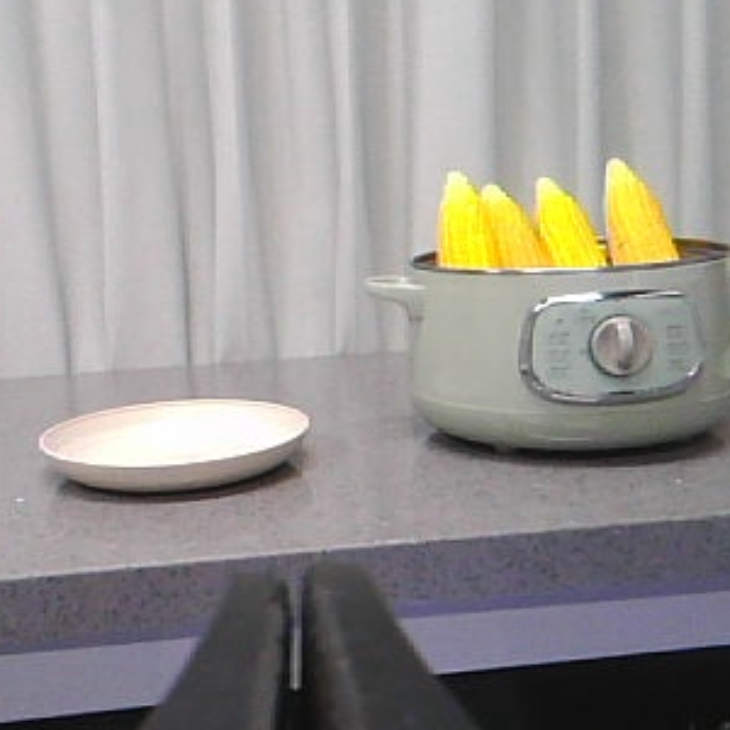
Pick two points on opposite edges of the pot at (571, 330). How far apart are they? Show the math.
True span ~ 12.2 cm
Endpoints: (568, 267), (579, 447)
Apparent span = sqrt((579 - 568)**2 + (447 - 267)**2) = 180 px
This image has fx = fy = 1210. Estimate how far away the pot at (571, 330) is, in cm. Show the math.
Depth = focal length * true span / apparent span = 1210 * 12.2 / 180 = 82.0 cm
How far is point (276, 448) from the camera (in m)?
0.82
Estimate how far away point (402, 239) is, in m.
1.31
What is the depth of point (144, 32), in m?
1.25
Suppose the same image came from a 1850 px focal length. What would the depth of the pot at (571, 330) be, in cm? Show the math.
Depth = focal length * true span / apparent span = 1850 * 12.2 / 180 = 125.4 cm
